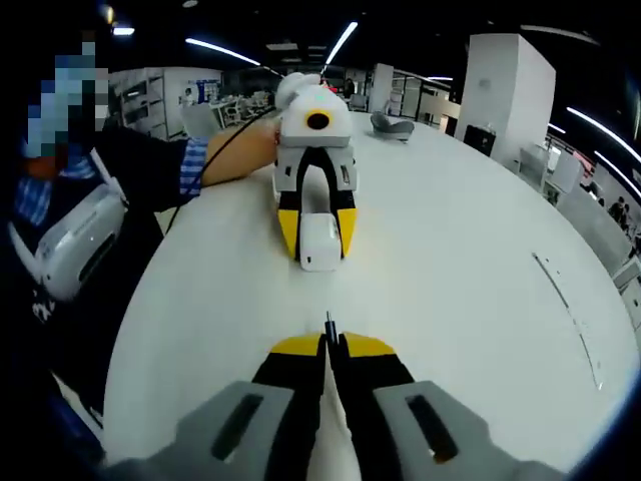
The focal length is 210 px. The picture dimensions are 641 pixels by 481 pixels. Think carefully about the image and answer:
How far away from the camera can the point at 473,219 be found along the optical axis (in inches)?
11.96

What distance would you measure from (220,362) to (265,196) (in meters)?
0.237

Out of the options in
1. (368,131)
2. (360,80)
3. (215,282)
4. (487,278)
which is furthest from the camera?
(360,80)

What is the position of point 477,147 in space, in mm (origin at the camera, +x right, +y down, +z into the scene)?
(1844, -1195, 2018)

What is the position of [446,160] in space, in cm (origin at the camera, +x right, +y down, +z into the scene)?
(37.2, -26.4, 58.1)

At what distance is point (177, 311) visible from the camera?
144 mm

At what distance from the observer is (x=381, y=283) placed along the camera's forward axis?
192mm

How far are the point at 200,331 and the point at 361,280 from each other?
149mm

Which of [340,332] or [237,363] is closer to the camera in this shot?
[237,363]

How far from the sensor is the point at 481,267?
216mm

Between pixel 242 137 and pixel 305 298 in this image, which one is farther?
pixel 242 137

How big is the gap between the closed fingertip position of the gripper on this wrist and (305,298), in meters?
0.057

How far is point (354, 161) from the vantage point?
0.230m

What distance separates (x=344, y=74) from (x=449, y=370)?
22.390ft

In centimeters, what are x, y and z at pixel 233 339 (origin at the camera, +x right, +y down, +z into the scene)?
(-7.5, 7.4, 13.7)

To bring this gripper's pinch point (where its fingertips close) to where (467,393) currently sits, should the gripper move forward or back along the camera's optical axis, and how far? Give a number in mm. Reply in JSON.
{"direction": "back", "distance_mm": 21}

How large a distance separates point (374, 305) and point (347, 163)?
5.88 inches

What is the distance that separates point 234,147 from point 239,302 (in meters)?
0.256

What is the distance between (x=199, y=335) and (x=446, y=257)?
266 millimetres

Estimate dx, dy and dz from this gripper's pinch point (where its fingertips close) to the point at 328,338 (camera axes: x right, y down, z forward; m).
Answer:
(-0.014, 0.002, -0.010)

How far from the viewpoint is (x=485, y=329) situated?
151 millimetres

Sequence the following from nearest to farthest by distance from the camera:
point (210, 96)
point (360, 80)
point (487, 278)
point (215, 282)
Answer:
point (215, 282), point (487, 278), point (210, 96), point (360, 80)

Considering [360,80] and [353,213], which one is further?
[360,80]

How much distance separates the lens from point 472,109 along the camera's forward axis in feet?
7.039

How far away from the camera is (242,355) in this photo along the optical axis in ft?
0.420

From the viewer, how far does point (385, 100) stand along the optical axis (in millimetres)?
5368

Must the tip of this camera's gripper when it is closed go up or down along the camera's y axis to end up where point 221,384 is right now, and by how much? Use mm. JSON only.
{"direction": "down", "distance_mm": 44}
